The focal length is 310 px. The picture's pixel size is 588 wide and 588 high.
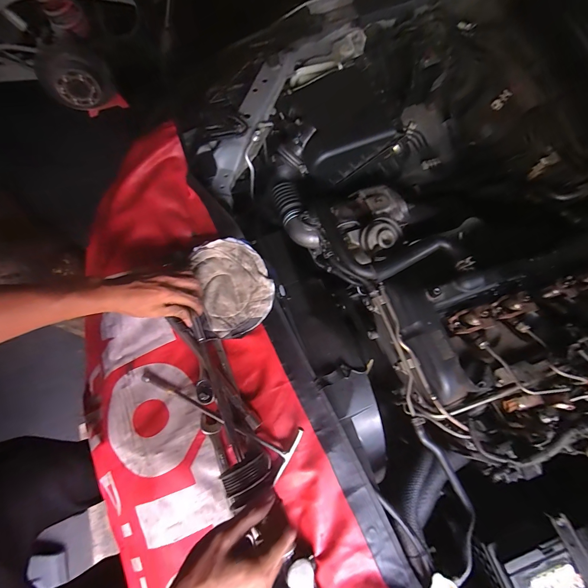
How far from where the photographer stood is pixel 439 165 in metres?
0.947

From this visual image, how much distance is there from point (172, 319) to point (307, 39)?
758 mm

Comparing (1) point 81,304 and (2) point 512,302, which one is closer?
(1) point 81,304

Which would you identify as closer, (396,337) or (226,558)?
(226,558)

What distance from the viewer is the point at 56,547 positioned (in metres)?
1.226

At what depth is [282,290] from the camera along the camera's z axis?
1.837 ft

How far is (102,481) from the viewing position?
0.537 m

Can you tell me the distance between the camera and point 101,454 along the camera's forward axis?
1.804 feet

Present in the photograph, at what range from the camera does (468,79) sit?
94.2cm

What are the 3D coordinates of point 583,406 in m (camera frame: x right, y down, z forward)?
(0.520, 0.202, 0.554)

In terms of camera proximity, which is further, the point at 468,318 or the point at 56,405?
the point at 56,405

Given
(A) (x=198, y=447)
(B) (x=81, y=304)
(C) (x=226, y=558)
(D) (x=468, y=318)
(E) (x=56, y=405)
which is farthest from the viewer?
(E) (x=56, y=405)

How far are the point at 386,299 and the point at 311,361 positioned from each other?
0.186m

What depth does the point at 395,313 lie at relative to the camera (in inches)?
22.41

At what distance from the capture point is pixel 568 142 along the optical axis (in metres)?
0.721

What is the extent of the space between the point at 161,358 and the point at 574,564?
0.721 metres

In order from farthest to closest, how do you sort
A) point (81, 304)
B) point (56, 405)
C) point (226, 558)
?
point (56, 405) → point (81, 304) → point (226, 558)

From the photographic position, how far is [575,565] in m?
0.467

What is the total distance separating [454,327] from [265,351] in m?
0.348

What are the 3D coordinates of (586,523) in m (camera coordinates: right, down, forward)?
(0.470, 0.368, 0.494)

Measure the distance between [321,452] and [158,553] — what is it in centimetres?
29.2

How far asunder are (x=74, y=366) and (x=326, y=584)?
1440 millimetres

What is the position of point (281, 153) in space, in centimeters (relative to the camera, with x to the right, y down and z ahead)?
(-3.0, -33.2, 72.6)
